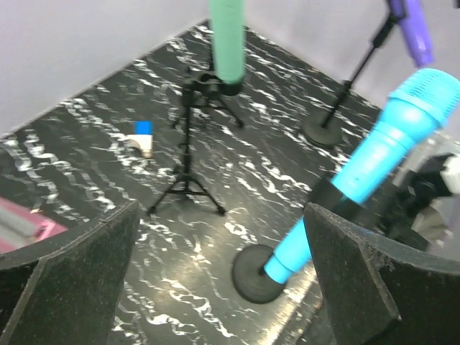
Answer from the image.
### What is the lateral distance, with direction, from the gripper tips to the green microphone @ 228,39?
right 5 millimeters

### Is the cyan microphone @ 374,158 positioned to the left or right of the gripper in this frame?
A: right
B: left
A

### How far forward is the green microphone @ 228,39, measured from the fingertips along where the gripper points?
A: 202 millimeters
B: 437 millimeters
A

### How far ahead of the fingertips is the cyan microphone @ 374,158, measured along the gripper's pointing direction?
A: 160 millimeters
B: 84 millimeters
B

